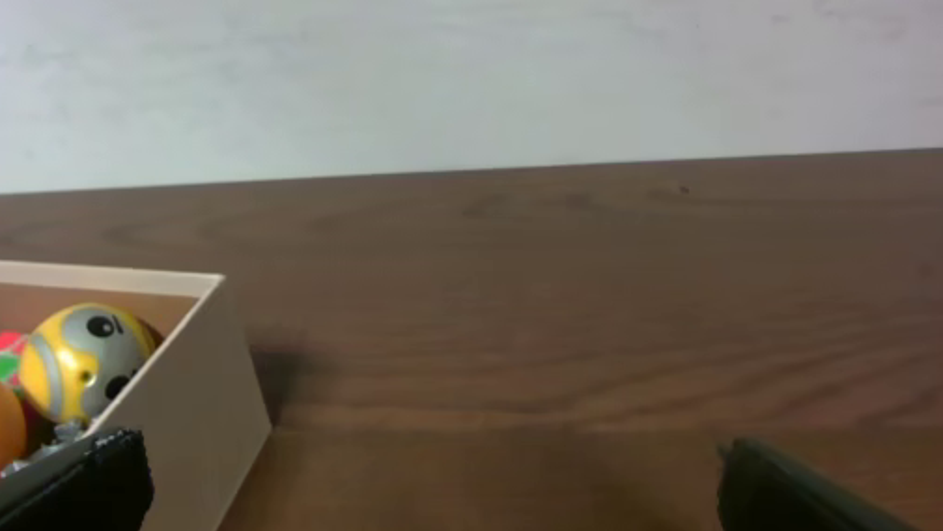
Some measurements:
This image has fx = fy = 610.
- Would you say the rounded yellow toy located at [88, 348] is less than 50 cm from the gripper's fingertips?
- yes
